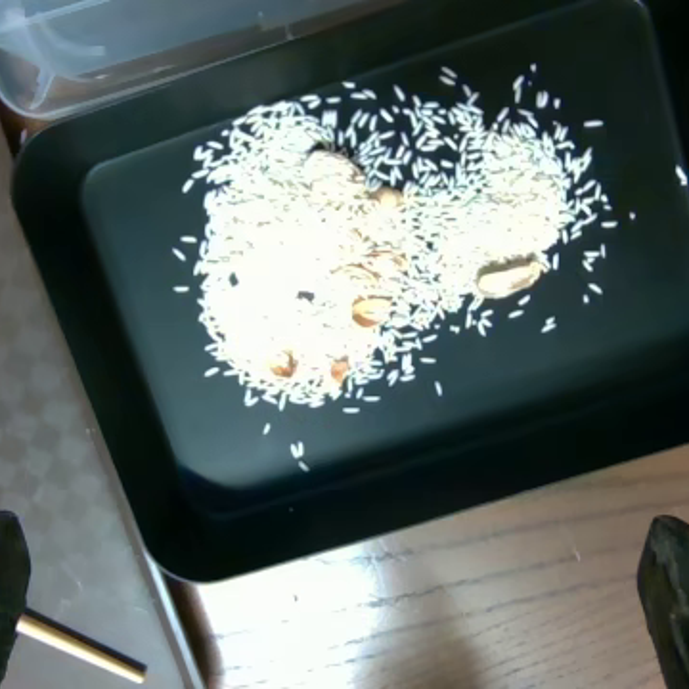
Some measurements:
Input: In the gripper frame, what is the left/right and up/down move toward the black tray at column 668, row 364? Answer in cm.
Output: 15cm right and 5cm down
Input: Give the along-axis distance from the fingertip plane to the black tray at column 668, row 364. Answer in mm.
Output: 174mm
